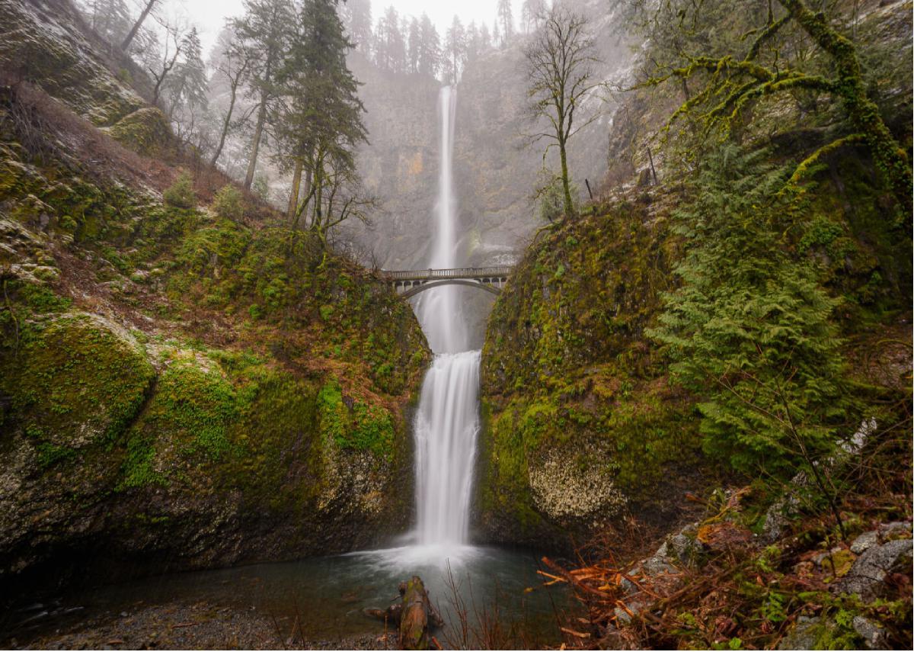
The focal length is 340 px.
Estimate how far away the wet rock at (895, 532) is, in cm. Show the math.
Edges: (878, 534), (913, 530)
True size ≈ 26.3 cm
Size in the image = √((913 - 878)² + (534 - 530)²) = 35 px
Distance from the camera = focal length × true size / size in the image = 340 × 26.3 / 35 = 255.5 cm
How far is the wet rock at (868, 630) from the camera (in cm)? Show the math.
Edges: (858, 616), (883, 648)
True size ≈ 23.2 cm
Size in the image = √((883 - 858)² + (648 - 616)²) = 41 px
Distance from the camera = focal length × true size / size in the image = 340 × 23.2 / 41 = 192.4 cm
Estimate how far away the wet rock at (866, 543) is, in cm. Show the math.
Edges: (850, 549), (878, 533)
True size ≈ 24.7 cm
Size in the image = √((878 - 850)² + (549 - 533)²) = 32 px
Distance from the camera = focal length × true size / size in the image = 340 × 24.7 / 32 = 262.4 cm
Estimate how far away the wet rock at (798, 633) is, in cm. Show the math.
Edges: (777, 648), (820, 618)
True size ≈ 34.0 cm
Size in the image = √((820 - 777)² + (648 - 618)²) = 52 px
Distance from the camera = focal length × true size / size in the image = 340 × 34.0 / 52 = 222.3 cm
